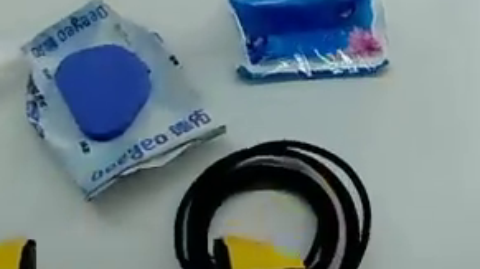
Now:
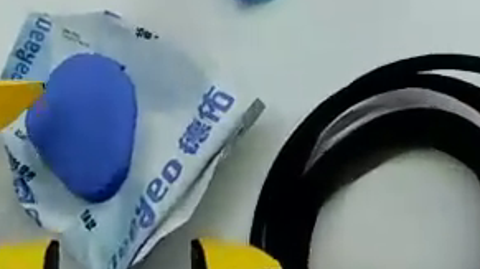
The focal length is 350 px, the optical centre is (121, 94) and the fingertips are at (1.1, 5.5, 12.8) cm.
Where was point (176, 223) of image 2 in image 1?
[153, 165]
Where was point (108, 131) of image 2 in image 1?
[119, 102]
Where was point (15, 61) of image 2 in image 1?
[67, 23]
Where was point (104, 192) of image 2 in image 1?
[102, 136]
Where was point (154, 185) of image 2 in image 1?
[146, 141]
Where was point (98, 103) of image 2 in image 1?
[120, 83]
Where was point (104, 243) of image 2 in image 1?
[92, 164]
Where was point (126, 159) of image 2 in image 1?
[128, 122]
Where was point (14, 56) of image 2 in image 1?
[68, 19]
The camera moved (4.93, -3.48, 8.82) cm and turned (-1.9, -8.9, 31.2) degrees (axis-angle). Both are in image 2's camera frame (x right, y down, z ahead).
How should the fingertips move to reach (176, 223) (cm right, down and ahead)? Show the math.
Match in image 1: (153, 165)
Lens distortion: small
With the camera's turn undone = (153, 165) rotated by (1.9, 8.9, -31.2) degrees = (237, 113)
Disparity in y = 113 - 223 = -110 px
Pixels from centre = 113 - 94 = 19 px
Depth = (focal length * move down - pixels from centre * move ahead) / disparity = (350 * (-3.48) - 19 * 8.82) / (-110) = (-1218 - 167.58) / (-110) = -1385.58 / (-110) = 12.6 cm
Right of the camera ≈ 2.1 cm
Down from the camera ≈ 4.9 cm
Offset = (right, down, depth) - fingertips = (2.1, 4.9, 12.6) - (1.1, 5.5, 12.8) = (1.0, -0.6, -0.2) cm
Is that point where the fingertips would close? yes
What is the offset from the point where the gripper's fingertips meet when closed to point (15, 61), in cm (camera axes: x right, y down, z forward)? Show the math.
Match in image 1: (67, 23)
Lens distortion: small
With the camera's turn undone = (67, 23) rotated by (1.9, 8.9, -31.2) degrees = (88, 36)
Disparity in x = 88 - 15 = 73 px
Pixels from centre = 88 - 121 = -33 px
Depth = (focal length * move right - pixels from centre * move ahead) / disparity = (350 * 4.93 - (-33) * 8.82) / 73 = (1725.5 - (-291.06)) / 73 = 2016.56 / 73 = 27.6 cm
Right of the camera ≈ -8.6 cm
Down from the camera ≈ -2.7 cm
Offset = (right, down, depth) - fingertips = (-8.6, -2.7, 27.6) - (1.1, 5.5, 12.8) = (-9.7, -8.2, 14.8) cm
Is that point where the fingertips would close? no
